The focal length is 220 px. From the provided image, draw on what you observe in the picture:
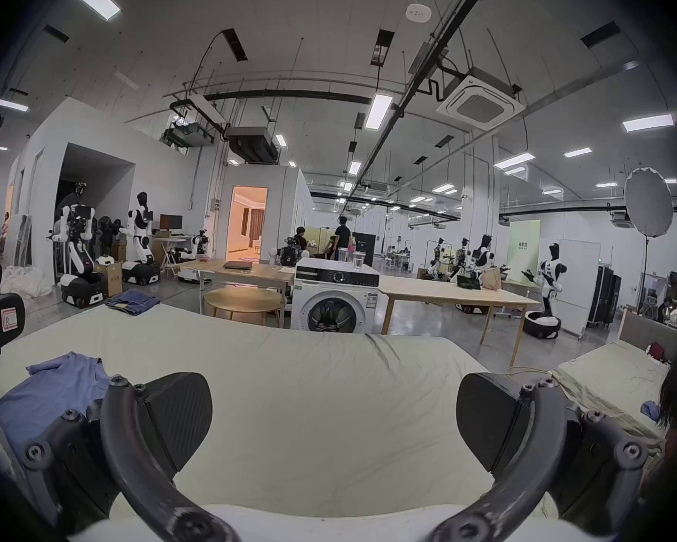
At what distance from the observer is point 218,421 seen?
406 mm

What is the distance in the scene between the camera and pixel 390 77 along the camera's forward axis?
11.797ft

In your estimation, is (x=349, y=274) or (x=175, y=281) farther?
(x=175, y=281)

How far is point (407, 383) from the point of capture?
2.278 feet

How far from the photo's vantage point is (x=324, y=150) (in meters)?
8.13

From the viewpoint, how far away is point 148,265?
8.892 ft

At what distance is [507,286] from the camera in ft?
12.02

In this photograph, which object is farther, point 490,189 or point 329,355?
point 490,189

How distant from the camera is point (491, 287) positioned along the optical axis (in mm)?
2061

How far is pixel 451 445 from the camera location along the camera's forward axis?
1.311 feet

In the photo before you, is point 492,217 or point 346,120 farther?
point 346,120

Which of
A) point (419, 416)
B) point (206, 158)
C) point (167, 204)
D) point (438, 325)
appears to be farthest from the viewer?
point (206, 158)

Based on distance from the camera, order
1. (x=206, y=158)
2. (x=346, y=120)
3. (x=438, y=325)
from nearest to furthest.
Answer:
(x=438, y=325) < (x=206, y=158) < (x=346, y=120)

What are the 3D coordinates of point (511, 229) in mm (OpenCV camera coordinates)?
(4221, -976, 4228)

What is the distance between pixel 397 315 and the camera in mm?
3568

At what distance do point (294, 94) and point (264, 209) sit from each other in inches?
146.12

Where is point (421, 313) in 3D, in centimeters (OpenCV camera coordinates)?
(149.9, 76.6, 373.6)

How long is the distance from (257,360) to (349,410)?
1.268 ft

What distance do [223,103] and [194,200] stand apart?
2897 mm

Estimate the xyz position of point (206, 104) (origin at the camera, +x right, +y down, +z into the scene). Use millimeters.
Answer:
(-2410, -3050, 2773)

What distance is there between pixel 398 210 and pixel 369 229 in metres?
1.33

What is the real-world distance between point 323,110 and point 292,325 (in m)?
7.01

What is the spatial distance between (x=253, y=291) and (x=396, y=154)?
8.76 meters
